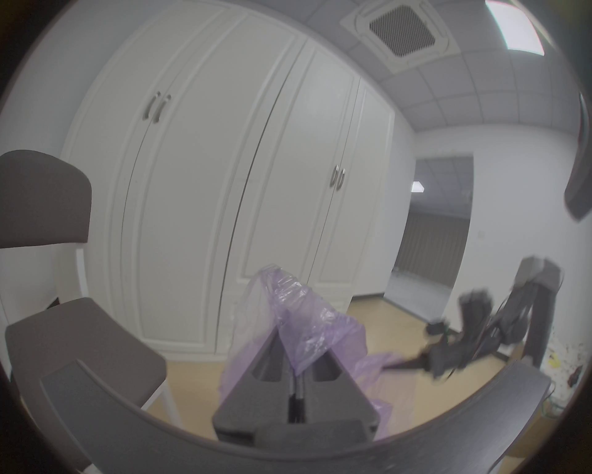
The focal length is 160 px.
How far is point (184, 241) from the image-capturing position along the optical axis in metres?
0.484

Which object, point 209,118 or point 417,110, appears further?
point 417,110

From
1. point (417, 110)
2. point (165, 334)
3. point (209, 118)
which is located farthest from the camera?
point (417, 110)

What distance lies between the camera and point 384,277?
7.335ft

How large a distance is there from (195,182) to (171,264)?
29.7 centimetres

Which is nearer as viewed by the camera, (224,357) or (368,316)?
(224,357)

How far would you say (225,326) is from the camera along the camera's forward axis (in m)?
0.617

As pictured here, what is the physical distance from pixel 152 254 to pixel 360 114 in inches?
46.71

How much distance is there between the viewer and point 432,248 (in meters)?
5.291

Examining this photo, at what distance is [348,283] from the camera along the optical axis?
0.942 metres

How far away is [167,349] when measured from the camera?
1.644 ft

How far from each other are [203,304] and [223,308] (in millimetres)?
84

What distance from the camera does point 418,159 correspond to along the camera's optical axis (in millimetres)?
2106

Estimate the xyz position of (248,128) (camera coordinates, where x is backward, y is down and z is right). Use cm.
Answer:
(-50.4, -40.2, -17.4)

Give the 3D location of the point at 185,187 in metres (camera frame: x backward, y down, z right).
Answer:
(-0.453, -0.167, -0.366)

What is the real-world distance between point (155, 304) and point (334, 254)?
839 millimetres

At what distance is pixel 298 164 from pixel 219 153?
31.0cm

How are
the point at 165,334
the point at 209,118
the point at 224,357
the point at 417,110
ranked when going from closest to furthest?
1. the point at 209,118
2. the point at 165,334
3. the point at 224,357
4. the point at 417,110

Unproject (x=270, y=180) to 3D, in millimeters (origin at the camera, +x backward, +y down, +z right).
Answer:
(-590, -220, -97)

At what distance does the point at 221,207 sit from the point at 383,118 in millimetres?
1134

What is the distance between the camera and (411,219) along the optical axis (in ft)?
19.640

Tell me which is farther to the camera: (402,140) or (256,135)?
(402,140)

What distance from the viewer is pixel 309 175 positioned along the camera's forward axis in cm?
66.3
